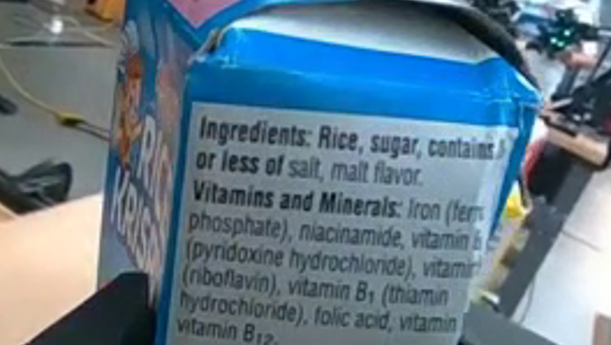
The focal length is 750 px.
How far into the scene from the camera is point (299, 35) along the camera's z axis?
0.248 feet

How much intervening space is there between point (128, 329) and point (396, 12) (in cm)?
4.6

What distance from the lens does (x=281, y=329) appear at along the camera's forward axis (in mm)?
79

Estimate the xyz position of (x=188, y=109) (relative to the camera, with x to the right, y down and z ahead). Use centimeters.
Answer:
(-1.2, -0.6, 7.3)

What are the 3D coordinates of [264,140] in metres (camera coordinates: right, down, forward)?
(-0.004, -0.003, 0.074)

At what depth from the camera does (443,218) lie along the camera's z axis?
77mm

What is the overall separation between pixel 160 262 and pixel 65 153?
318.2 centimetres

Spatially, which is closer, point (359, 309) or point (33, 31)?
point (359, 309)

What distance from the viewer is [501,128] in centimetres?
7.5

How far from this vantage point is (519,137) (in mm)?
77

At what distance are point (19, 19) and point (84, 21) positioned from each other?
71.8 cm

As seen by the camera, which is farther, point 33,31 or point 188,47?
point 33,31

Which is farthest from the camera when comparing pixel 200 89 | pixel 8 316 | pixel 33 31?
pixel 33 31

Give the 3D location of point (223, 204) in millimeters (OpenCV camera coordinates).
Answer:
(-8, 3, 75)

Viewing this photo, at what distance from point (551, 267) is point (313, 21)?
15.162ft

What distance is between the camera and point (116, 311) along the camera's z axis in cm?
8.7

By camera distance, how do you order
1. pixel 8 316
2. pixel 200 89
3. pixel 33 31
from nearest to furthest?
pixel 200 89 → pixel 8 316 → pixel 33 31

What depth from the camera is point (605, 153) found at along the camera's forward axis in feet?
10.328

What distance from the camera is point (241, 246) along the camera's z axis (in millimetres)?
76

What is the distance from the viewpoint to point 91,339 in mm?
78

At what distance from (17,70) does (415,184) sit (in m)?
4.039

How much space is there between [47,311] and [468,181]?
0.228 m

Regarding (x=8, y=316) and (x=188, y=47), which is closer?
(x=188, y=47)
